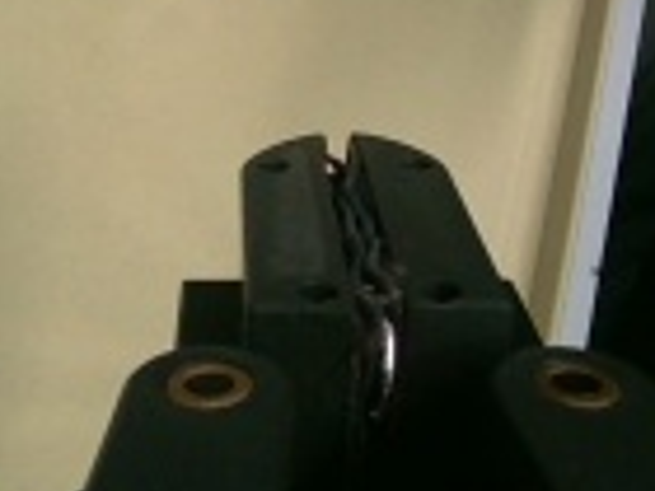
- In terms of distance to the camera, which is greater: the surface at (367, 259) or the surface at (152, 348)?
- The surface at (152, 348).
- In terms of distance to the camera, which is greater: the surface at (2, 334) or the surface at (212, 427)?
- The surface at (2, 334).
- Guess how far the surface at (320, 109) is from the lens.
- Roughly 29.1 cm.
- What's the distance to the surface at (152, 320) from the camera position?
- Roughly 25.8 cm.
